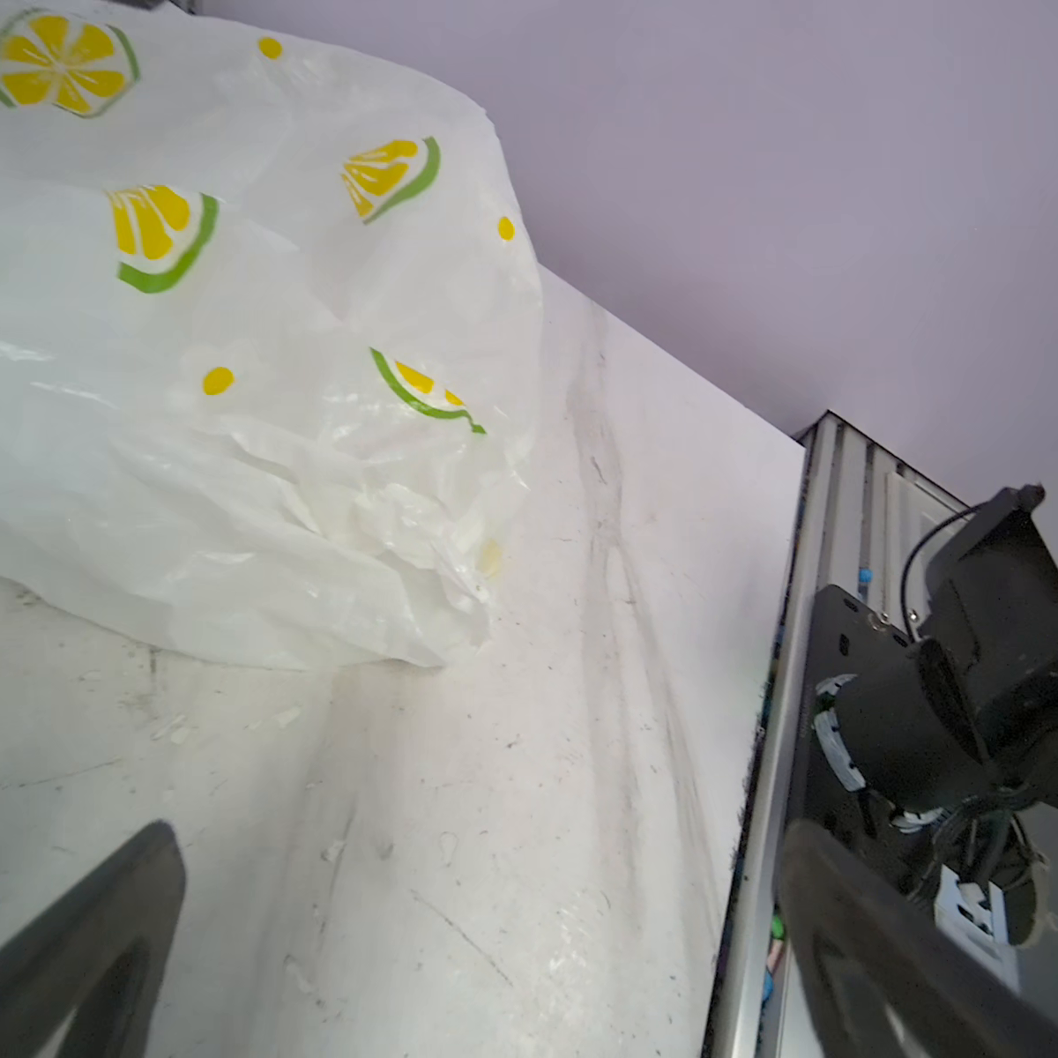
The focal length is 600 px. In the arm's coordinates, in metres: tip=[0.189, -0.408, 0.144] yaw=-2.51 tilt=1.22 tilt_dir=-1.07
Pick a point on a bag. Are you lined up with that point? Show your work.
Bag: at (176, 376)
Where the gripper would land if it went straight down: (339, 978)
Error right in the picture ≈ -0.085 m
Error up in the picture ≈ 0.128 m
Picture right, in the arm's axes = (cos(yaw), sin(yaw)) = (cos(-2.51), sin(-2.51)) = (-0.807, -0.590)
Picture up, in the arm's axes = (-sin(yaw), cos(yaw)) = (0.590, -0.807)
Move = error right × picture right + error up × picture up = -0.085 × (-0.807, -0.590) + 0.128 × (0.590, -0.807) = (0.144, -0.053) m
Target = tip + move = (0.189, -0.408) + (0.144, -0.053) = (0.333, -0.461) m
Distance to move = √(0.144² + (-0.053)²) = 0.153 m
Lined up (within 0.02 m)? 0.153 ≥ 0.02, so no
